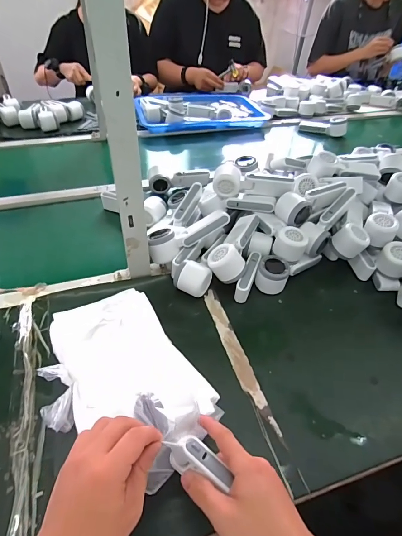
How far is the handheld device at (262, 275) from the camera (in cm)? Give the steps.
Opposite edges: (238, 280), (287, 280)
True span ≈ 9.5 cm
Span in the image = 287 − 238 = 49 px
Focal length ≈ 330 px
Distance = focal length × true span / span in the image = 330 × 9.5 / 49 = 64.0 cm
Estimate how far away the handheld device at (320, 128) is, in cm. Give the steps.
Opposite edges: (298, 127), (347, 127)
True span ≈ 18.2 cm
Span in the image = 347 − 298 = 49 px
Distance = focal length × true span / span in the image = 330 × 18.2 / 49 = 122.6 cm
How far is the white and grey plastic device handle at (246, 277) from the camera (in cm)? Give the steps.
Opposite edges: (256, 252), (238, 303)
True span ≈ 10.3 cm
Span in the image = √((256 − 238)² + (303 − 252)²) = 54 px
Distance = focal length × true span / span in the image = 330 × 10.3 / 54 = 62.9 cm
